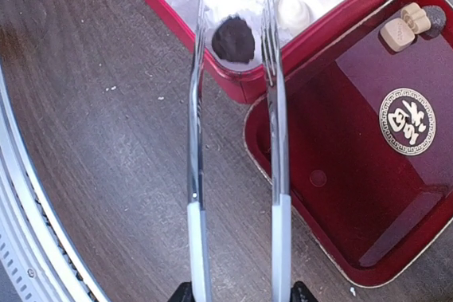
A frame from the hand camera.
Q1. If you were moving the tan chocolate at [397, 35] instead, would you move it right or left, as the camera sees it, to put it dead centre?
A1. left

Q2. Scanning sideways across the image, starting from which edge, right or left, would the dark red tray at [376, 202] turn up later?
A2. left

